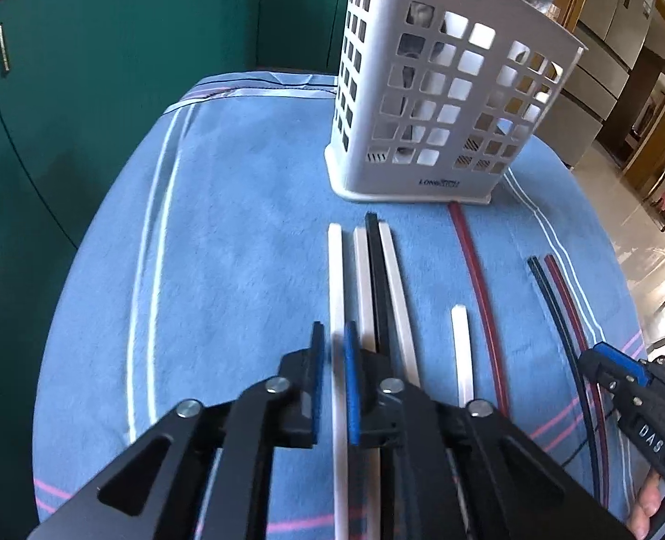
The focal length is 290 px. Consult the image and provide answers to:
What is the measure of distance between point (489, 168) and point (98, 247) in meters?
0.28

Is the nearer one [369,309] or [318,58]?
[369,309]

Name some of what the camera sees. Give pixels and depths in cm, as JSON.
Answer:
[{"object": "long white plastic chopstick", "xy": [336, 278], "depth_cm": 15.4}]

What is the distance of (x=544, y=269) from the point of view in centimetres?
18.7

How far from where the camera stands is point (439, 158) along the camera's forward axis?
0.549ft

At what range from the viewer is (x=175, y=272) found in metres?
0.14

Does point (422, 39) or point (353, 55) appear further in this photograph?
point (353, 55)

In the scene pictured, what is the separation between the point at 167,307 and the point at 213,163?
114 mm

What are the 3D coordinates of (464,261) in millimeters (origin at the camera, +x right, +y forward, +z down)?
(88, 178, -5)

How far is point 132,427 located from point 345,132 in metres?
0.20

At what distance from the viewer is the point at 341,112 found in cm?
16.3

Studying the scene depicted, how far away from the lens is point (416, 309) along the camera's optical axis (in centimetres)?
15.5

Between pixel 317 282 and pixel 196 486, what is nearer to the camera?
pixel 196 486

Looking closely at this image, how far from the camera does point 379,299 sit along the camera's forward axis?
0.15m

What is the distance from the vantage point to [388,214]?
0.19m

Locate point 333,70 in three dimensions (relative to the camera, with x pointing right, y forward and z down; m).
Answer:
(0.008, 1.393, -1.167)

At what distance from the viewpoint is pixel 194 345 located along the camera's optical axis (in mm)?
124

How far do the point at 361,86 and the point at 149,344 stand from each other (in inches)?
6.59
